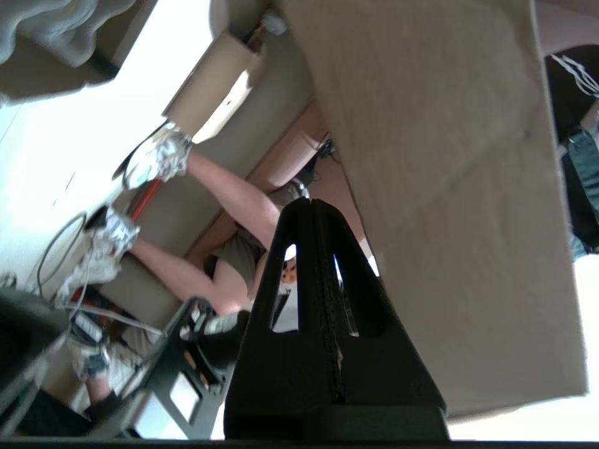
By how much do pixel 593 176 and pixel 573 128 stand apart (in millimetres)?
126

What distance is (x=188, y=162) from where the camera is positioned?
106.9 cm

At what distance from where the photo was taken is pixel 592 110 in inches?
30.54

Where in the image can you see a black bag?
[586, 143]

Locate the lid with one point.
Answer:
[455, 187]

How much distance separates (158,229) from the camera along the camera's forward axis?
1250mm

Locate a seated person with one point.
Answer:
(224, 206)

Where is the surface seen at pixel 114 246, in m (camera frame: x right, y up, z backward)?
(-0.517, -0.062, -1.099)

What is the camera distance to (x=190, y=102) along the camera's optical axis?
3.153 ft

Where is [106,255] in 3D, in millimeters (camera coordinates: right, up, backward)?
(-550, -88, -1118)

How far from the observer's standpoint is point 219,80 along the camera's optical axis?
3.112 feet

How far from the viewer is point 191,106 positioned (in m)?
0.96

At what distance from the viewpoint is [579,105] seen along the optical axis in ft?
2.56

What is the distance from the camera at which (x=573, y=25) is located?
956 millimetres
